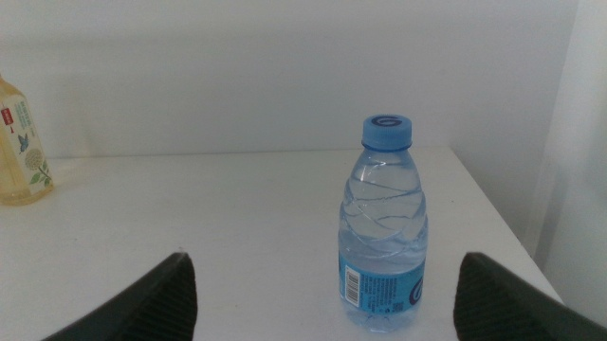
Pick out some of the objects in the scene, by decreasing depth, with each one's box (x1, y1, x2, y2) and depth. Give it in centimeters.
yellow beverage bottle: [0, 76, 53, 205]; 52.7 cm
clear plastic water bottle: [339, 115, 428, 332]; 28.1 cm

